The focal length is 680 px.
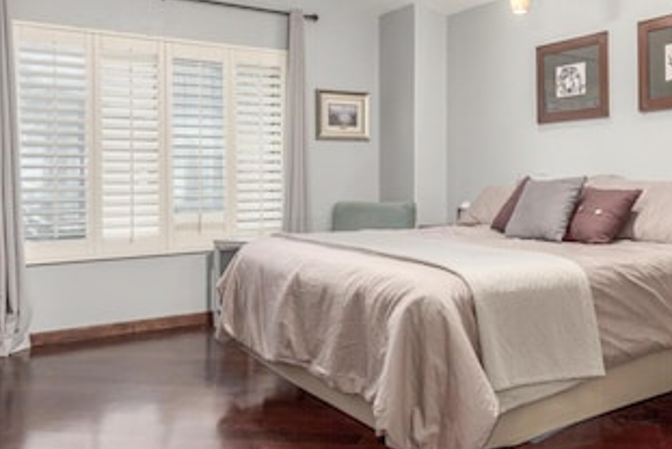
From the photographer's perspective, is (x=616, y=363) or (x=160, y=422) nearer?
(x=616, y=363)

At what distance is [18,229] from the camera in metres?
4.64

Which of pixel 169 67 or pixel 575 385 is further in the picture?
pixel 169 67

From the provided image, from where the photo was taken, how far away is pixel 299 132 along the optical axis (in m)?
5.33

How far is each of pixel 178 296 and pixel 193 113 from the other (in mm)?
1304

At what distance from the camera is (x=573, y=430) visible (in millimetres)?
2838

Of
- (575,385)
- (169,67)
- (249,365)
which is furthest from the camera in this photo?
(169,67)

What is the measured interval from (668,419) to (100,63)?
4.08 metres

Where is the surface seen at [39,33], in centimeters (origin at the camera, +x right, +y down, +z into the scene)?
(-183, -123, 471)

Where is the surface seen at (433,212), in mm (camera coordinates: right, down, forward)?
(790, -97, 5424)

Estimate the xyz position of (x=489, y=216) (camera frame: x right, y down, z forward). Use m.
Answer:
(1.00, -0.05, 4.32)

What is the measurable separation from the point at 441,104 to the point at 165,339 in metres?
2.63

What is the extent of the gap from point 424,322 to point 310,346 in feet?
2.60

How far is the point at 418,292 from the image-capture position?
227 cm

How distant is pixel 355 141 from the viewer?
18.7 feet

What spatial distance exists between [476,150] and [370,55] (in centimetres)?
129

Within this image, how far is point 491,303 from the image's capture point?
2.30 meters

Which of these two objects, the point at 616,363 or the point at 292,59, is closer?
the point at 616,363

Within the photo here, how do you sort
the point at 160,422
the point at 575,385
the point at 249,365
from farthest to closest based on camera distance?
the point at 249,365, the point at 160,422, the point at 575,385

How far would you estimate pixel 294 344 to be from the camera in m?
2.99

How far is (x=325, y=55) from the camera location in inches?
217

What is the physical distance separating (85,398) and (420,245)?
179 centimetres

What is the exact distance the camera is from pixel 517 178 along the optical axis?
470cm
